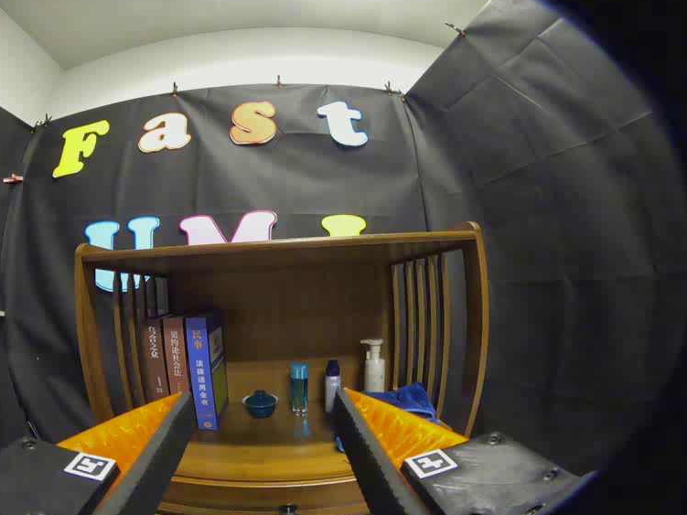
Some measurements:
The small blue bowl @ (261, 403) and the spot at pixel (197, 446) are 169 millimeters apart.
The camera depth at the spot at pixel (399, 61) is 1591 millimeters.
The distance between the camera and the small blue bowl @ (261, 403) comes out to 513 millimeters.
